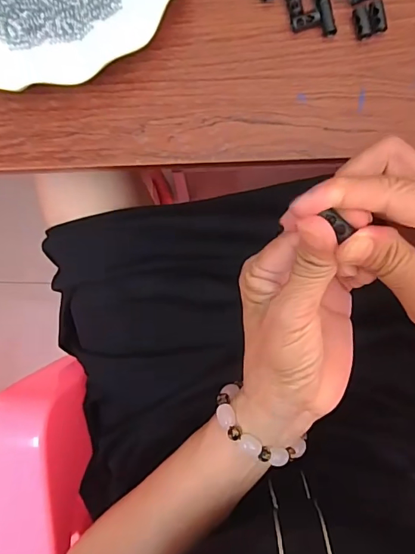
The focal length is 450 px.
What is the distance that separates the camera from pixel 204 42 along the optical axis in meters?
0.300

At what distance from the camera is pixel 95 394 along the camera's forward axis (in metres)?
0.398

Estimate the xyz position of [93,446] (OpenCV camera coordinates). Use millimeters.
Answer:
(-103, 156, 419)

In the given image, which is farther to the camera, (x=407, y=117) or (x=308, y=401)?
(x=407, y=117)

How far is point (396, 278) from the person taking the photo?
8.04 inches

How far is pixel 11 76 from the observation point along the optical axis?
286 millimetres

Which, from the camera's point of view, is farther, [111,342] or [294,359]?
[111,342]

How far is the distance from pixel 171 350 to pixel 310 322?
0.207m

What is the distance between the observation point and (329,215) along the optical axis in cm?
20.5

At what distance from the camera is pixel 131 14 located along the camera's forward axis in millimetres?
287

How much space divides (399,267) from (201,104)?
0.573 ft

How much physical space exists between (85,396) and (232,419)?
0.195 metres

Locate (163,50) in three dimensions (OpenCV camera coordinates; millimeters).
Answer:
(-28, -151, 302)

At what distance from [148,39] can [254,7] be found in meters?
0.076

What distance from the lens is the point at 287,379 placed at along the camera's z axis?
22.6 centimetres

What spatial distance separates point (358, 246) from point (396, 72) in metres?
0.158

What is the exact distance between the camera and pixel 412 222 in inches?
7.83

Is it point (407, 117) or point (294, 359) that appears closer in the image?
point (294, 359)

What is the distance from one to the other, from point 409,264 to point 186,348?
9.61 inches

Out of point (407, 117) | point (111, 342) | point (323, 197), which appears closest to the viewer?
point (323, 197)

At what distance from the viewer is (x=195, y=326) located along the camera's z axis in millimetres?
411

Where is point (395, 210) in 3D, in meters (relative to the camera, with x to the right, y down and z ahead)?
(0.085, -0.030, 0.197)

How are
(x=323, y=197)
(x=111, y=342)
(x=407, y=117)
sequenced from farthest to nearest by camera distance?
(x=111, y=342) → (x=407, y=117) → (x=323, y=197)
